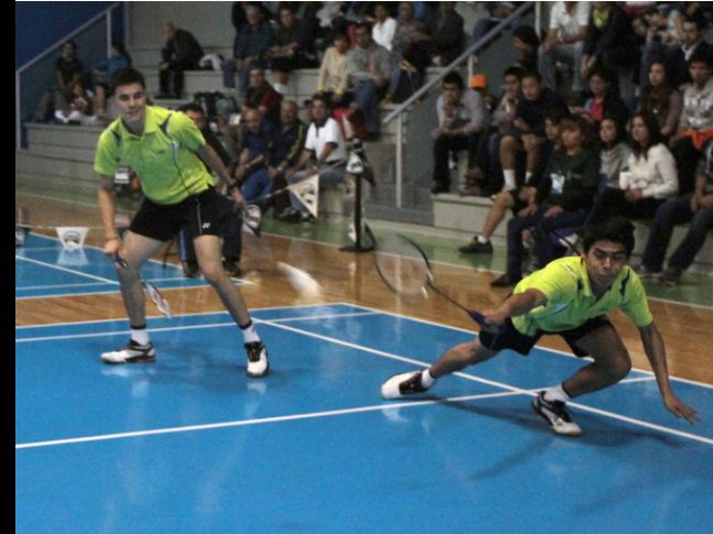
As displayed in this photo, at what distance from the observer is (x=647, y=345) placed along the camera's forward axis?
617 cm

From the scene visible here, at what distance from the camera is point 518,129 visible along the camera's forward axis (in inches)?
555

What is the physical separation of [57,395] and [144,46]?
20.2 m

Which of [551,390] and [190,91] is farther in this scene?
[190,91]

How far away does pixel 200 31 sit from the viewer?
83.8 feet

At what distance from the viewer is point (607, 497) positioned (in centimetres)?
557

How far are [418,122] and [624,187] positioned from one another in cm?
522

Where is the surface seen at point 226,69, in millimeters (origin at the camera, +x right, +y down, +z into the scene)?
(-2243, -3402, 21684)

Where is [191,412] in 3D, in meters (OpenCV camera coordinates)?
(-0.93, 0.82, 7.09)

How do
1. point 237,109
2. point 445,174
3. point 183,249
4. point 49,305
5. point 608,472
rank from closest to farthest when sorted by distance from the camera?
point 608,472, point 49,305, point 183,249, point 445,174, point 237,109

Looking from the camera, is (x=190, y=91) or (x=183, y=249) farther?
(x=190, y=91)

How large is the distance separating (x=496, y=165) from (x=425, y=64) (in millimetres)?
3706

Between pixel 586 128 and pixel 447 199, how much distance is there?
153 inches

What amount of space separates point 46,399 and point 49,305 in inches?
135

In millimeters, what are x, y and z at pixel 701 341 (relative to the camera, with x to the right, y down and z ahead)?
(2590, 563, 9400)

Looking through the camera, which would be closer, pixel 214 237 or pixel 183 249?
pixel 214 237

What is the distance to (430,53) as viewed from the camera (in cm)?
1783

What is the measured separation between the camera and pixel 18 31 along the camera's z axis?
28185 mm

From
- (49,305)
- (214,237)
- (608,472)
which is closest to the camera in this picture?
(608,472)

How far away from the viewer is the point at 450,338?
31.0ft

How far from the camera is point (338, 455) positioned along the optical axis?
6208 millimetres

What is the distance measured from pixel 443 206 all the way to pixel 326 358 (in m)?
7.45

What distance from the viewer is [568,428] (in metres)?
6.66
